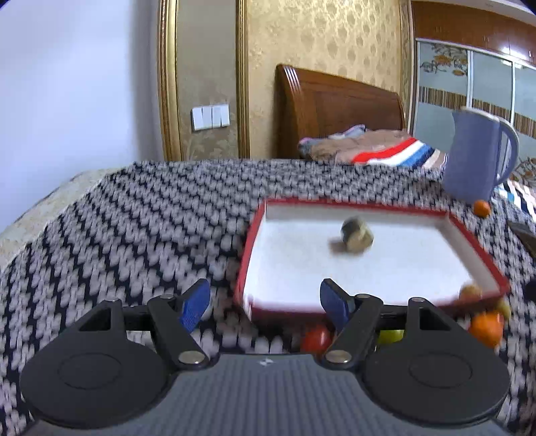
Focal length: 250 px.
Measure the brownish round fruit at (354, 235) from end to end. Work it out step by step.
Actual size ≈ 4.7 cm
Edge pixels: (345, 220), (364, 251)
Apparent size = √((364 − 345)² + (251 − 220)²) = 36 px
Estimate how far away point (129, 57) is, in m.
0.698
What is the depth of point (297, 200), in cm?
36.2
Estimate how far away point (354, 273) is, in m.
0.278
